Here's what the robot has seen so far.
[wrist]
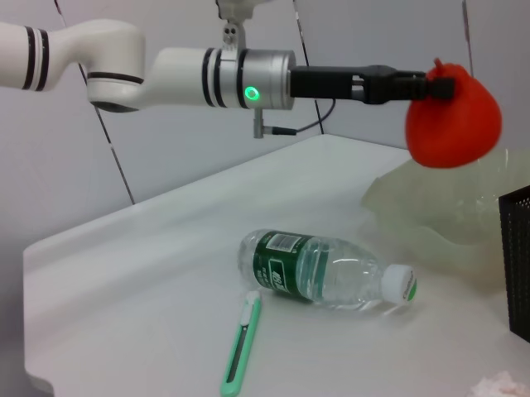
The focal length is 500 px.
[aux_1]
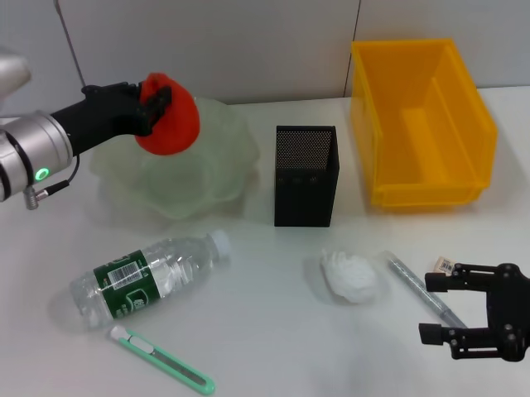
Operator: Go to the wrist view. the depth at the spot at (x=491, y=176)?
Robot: 57.3 cm
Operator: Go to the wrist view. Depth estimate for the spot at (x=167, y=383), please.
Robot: 42.4 cm
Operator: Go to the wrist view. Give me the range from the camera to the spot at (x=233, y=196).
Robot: 82.8 cm
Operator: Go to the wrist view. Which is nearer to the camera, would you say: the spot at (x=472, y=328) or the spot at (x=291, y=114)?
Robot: the spot at (x=472, y=328)
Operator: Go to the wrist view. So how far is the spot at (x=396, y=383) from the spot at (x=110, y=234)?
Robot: 57.1 cm
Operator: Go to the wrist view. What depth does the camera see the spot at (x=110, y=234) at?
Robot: 80.7 cm
